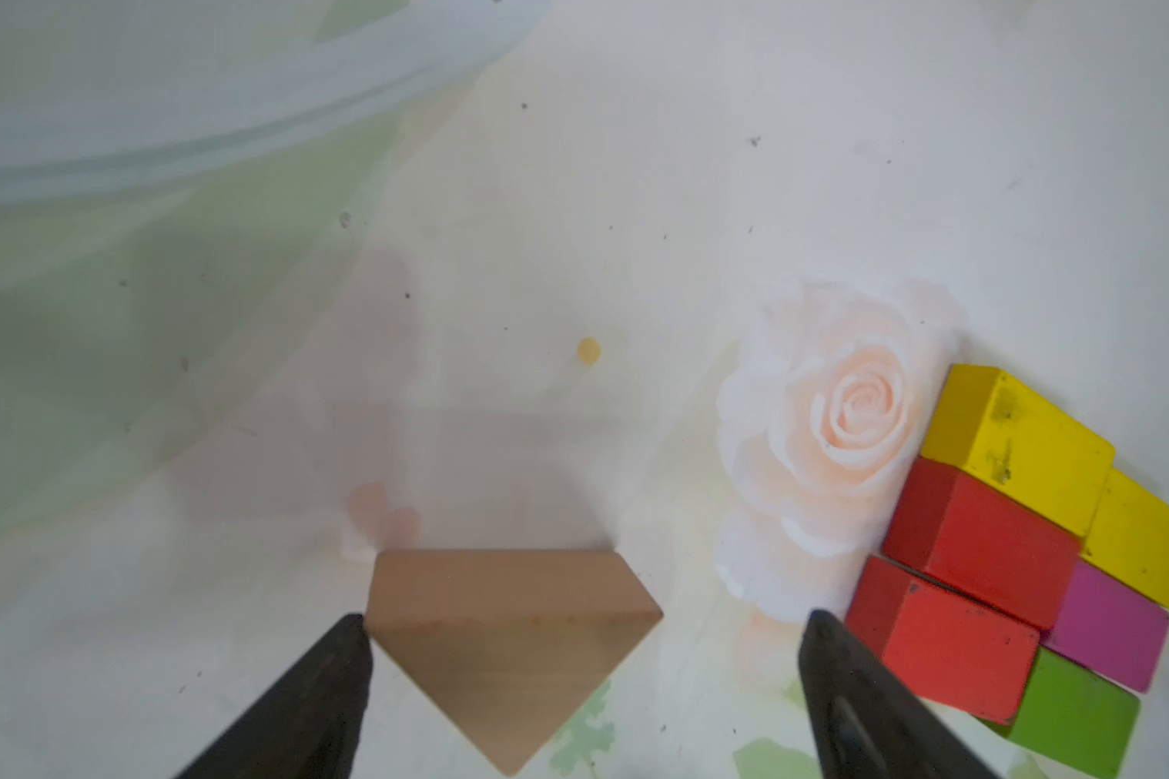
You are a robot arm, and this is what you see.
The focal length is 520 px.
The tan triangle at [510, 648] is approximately 4.3 cm in width.
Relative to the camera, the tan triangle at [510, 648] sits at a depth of 9.7 cm.
